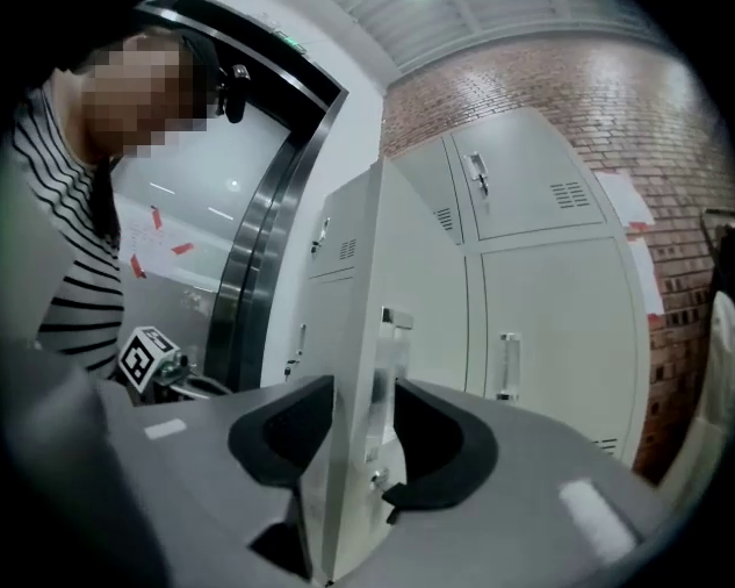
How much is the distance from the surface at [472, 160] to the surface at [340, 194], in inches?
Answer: About 21.2in.
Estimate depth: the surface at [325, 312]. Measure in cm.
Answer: About 54.0cm.
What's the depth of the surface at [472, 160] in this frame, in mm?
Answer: About 345mm.
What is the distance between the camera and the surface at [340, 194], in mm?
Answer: About 708mm.
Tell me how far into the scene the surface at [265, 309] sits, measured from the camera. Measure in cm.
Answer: About 56.7cm.
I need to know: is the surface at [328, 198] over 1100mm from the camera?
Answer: No.
